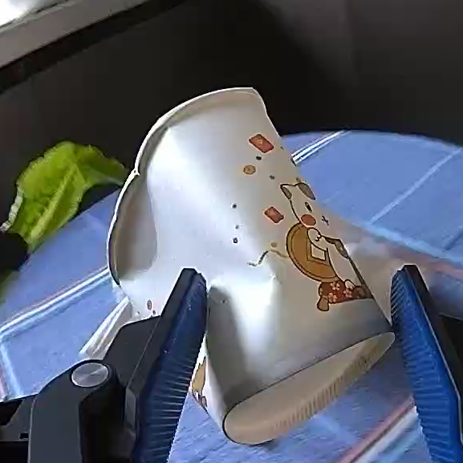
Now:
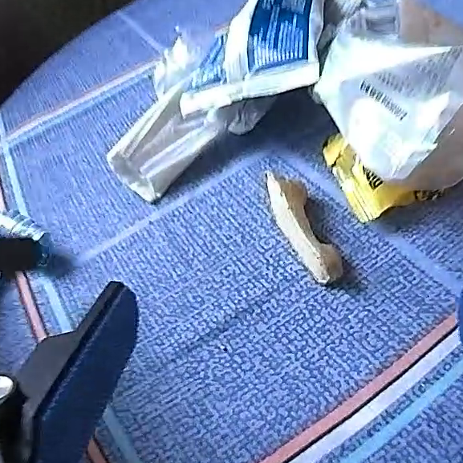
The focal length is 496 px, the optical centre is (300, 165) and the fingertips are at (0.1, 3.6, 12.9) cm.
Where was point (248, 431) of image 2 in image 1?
out of view
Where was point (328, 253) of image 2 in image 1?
[247, 424]
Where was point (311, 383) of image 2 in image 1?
out of view
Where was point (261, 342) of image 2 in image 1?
out of view
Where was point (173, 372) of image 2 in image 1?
out of view
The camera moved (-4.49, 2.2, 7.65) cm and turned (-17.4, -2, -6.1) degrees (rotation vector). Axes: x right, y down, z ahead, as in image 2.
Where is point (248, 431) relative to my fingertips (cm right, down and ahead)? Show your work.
In image 1: out of view, so can't triangulate
Estimated depth ≈ 17.0 cm
Right of the camera ≈ -2.0 cm
Down from the camera ≈ 10.2 cm
Offset = (right, down, depth) − fingertips = (-2.0, 10.2, 17.0) − (0.1, 3.6, 12.9) = (-2.1, 6.6, 4.1) cm
Between the fingers? no
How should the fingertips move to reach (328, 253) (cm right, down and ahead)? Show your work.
In image 1: (247, 424)
Lens distortion: too large to triangulate
Estimated depth ≈ 21.7 cm
Right of the camera = (x − centre x) × depth ÷ focal length = (328 − 300) × 21.7 ÷ 496 = 1.2 cm
Down from the camera = (y − centre y) × depth ÷ focal length = (253 − 165) × 21.7 ÷ 496 = 3.8 cm
Offset = (right, down, depth) − fingertips = (1.2, 3.8, 21.7) − (0.1, 3.6, 12.9) = (1.1, 0.2, 8.8) cm
Between the fingers? no
